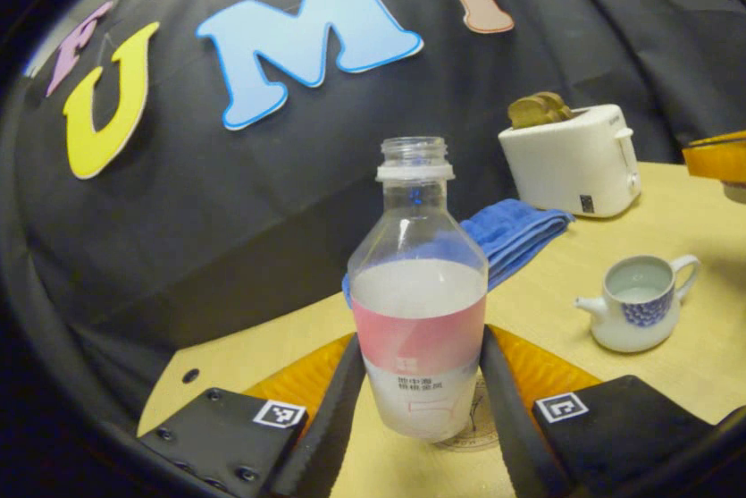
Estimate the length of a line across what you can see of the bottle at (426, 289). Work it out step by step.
Actual size ≈ 5.4 cm
Edges: (349, 289), (486, 289)
Size in the image = 486 - 349 = 137 px
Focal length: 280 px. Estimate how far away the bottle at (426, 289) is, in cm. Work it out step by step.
Depth = focal length × actual size / size in the image = 280 × 5.4 / 137 = 11.0 cm
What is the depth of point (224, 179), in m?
0.408
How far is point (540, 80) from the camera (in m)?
0.491
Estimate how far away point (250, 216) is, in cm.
43.0
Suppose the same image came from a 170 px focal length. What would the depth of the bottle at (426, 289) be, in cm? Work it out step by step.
Depth = focal length × actual size / size in the image = 170 × 5.4 / 137 = 6.7 cm
